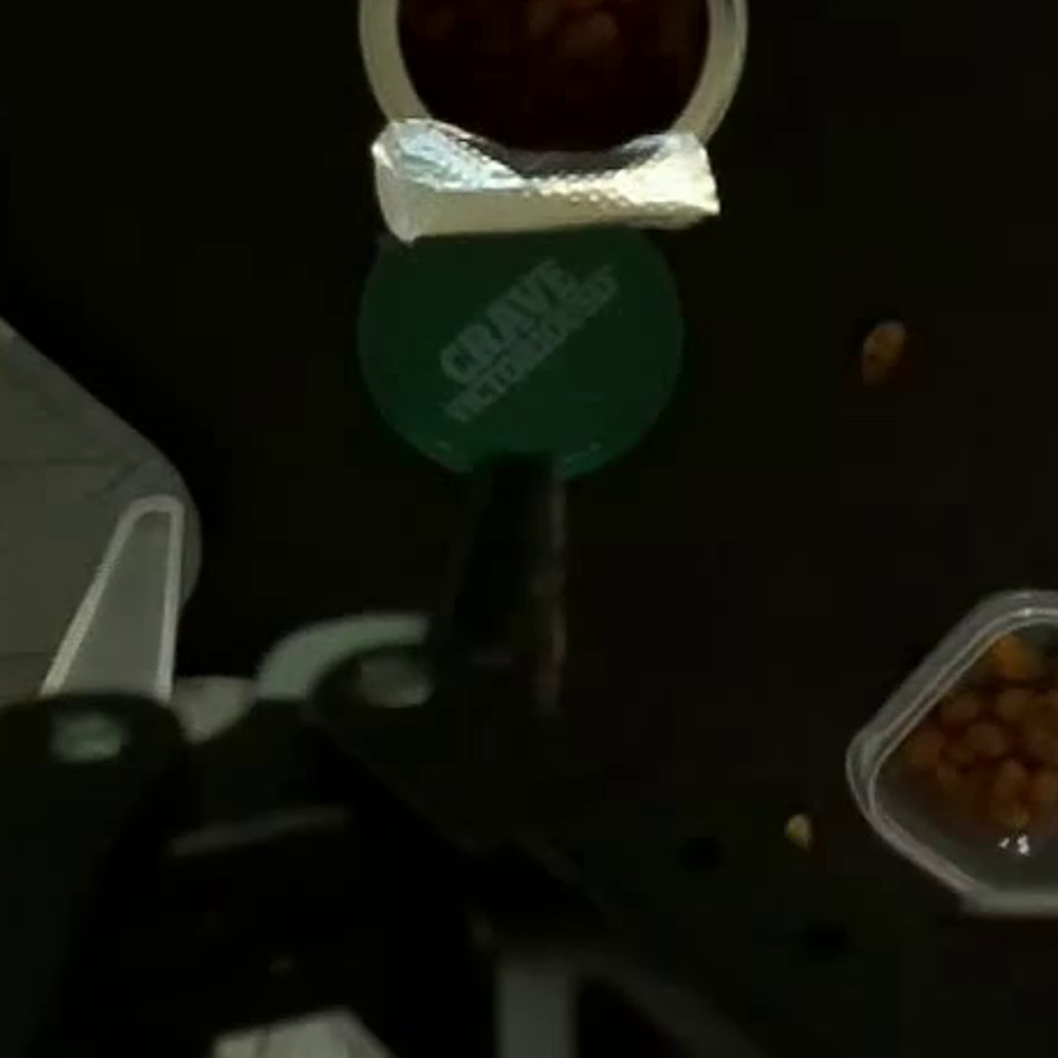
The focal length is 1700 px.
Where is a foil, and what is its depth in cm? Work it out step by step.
Location: (465, 182)
Opposite edges: (377, 181), (709, 166)
Apparent span = √((709 − 377)² + (181 − 166)²) = 332 px
Physical span ≈ 7.4 cm
Depth = focal length × physical span ÷ apparent span = 1700 × 7.4 ÷ 332 = 37.9 cm
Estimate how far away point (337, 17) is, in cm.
43.8
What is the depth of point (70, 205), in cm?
45.0
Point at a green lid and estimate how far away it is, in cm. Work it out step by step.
Location: (518, 328)
Opposite edges: (360, 352), (680, 352)
Apparent span = 680 − 360 = 320 px
Physical span ≈ 8.7 cm
Depth = focal length × physical span ÷ apparent span = 1700 × 8.7 ÷ 320 = 46.2 cm
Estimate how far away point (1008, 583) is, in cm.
50.4
